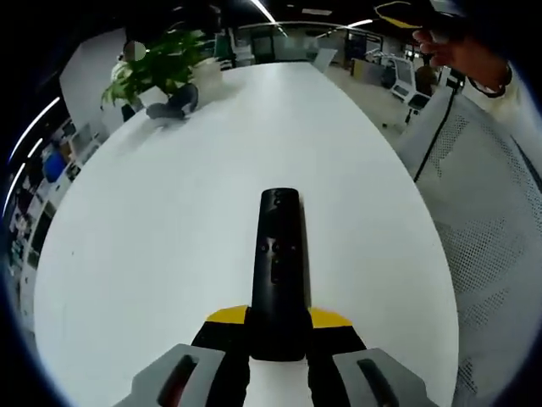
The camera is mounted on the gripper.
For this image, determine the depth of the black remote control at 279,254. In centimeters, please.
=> 13
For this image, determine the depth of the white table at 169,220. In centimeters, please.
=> 18
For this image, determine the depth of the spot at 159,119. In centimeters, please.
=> 33
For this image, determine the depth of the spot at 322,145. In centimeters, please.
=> 24
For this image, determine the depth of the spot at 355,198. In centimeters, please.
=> 18
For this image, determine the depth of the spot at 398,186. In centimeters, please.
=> 19
